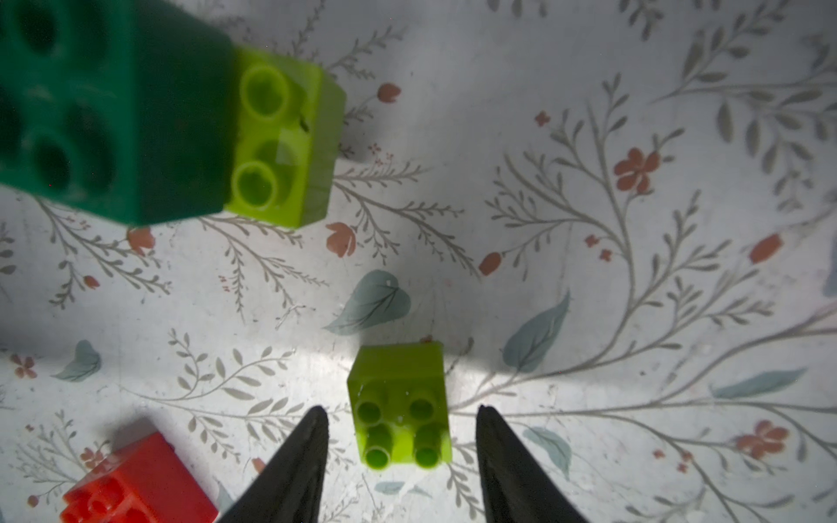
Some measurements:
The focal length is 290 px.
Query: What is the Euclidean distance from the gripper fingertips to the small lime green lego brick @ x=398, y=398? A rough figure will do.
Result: ~1 centimeter
